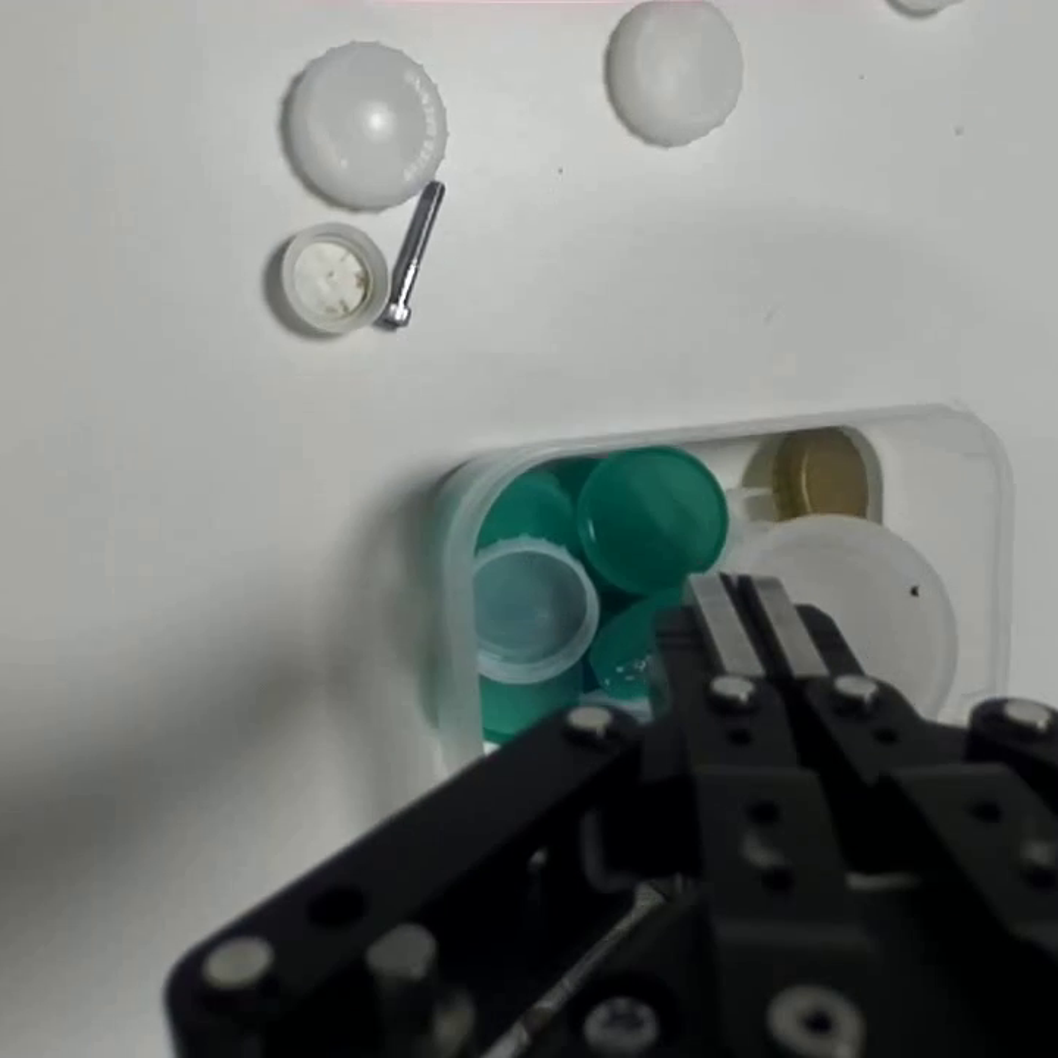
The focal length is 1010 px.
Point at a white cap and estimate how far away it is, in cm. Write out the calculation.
Pixel: (368, 130)
Edges: (285, 126), (445, 126)
Size in pixels = 445 − 285 = 160 px
Physical size ≈ 4.1 cm
Depth = focal length × physical size ÷ size in pixels = 1010 × 4.1 ÷ 160 = 25.9 cm
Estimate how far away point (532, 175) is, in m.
0.282
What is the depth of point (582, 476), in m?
0.273
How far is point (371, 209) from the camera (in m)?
0.264
